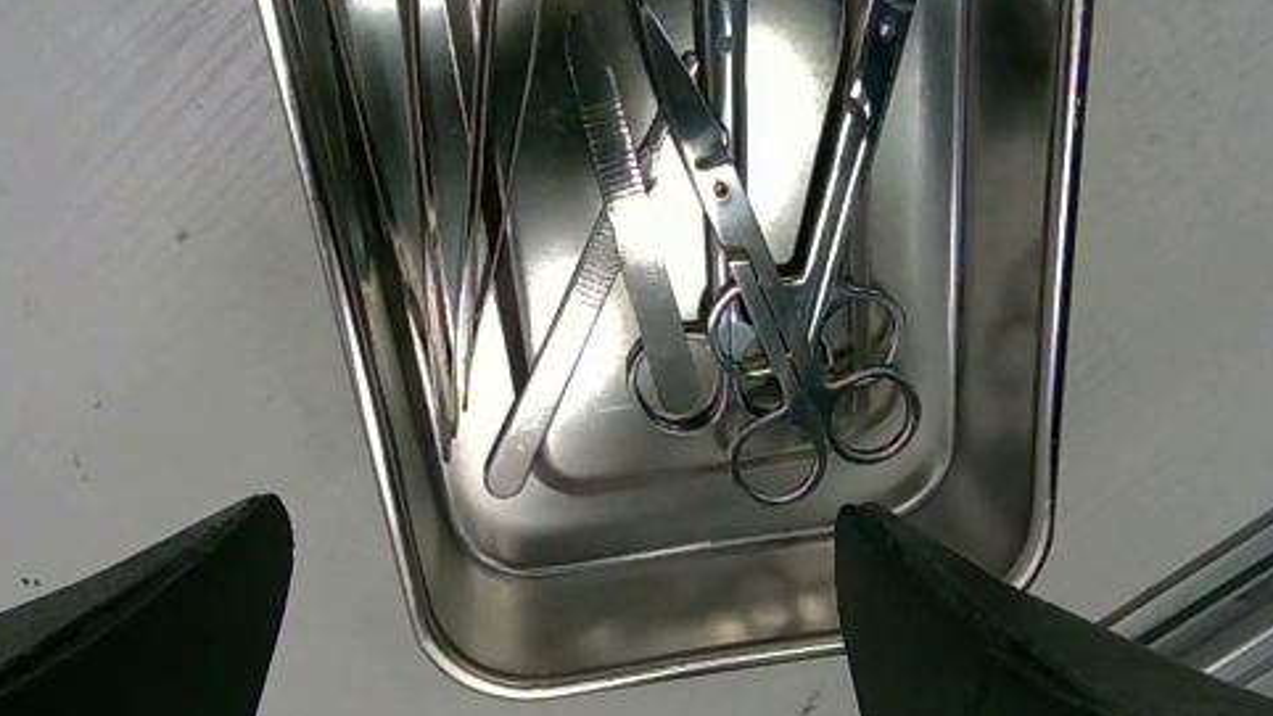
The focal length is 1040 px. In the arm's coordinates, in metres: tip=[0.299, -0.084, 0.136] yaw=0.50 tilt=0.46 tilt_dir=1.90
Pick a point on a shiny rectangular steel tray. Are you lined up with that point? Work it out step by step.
Shiny rectangular steel tray: at (624, 569)
Spot straight below the gripper: (546, 273)
Gap right in the picture ≈ 0.021 m
Gap up in the picture ≈ -0.085 m
Picture right, in the arm's axes = (cos(yaw), sin(yaw)) = (cos(0.50), sin(0.50)) = (0.878, 0.479)
Picture up, in the arm's axes = (-sin(yaw), cos(yaw)) = (-0.479, 0.878)
Move = gap right × picture right + gap up × picture up = 0.021 × (0.878, 0.479) + (-0.085) × (-0.479, 0.878) = (0.059, -0.065) m
Goal = tip + move = (0.299, -0.084) + (0.059, -0.065) = (0.358, -0.149) m
Length of the move = √(0.059² + (-0.065)²) = 0.088 m
Lined up (within 0.02 m)? 0.088 ≥ 0.02, so no
